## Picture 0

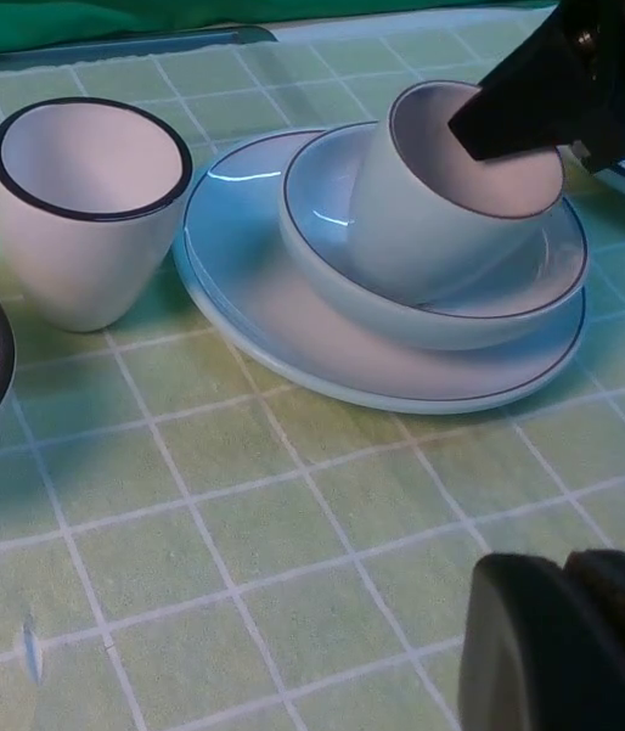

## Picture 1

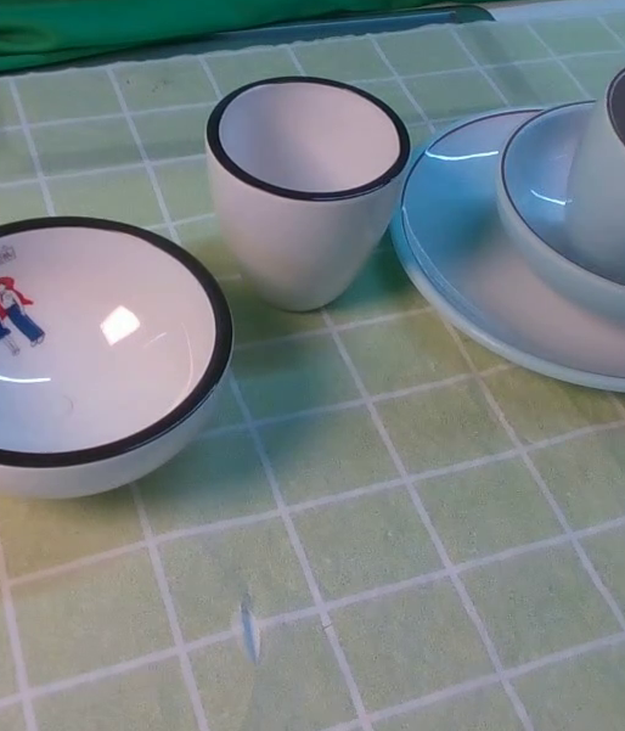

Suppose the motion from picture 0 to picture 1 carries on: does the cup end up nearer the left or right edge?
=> Right
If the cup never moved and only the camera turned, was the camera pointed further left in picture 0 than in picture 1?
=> No
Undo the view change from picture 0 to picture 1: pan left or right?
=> Right
